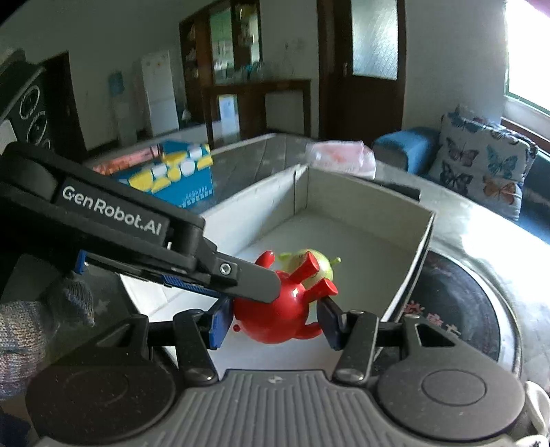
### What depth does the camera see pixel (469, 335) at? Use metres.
About 0.200 metres.

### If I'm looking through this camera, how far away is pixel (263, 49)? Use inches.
90.1 inches from the camera.

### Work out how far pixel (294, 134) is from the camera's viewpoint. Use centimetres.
About 261.2 centimetres from the camera.

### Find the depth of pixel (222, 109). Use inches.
Roughly 135.3 inches from the viewpoint.

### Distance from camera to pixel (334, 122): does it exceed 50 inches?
yes

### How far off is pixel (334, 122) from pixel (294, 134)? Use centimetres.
My estimate is 48.2 centimetres.

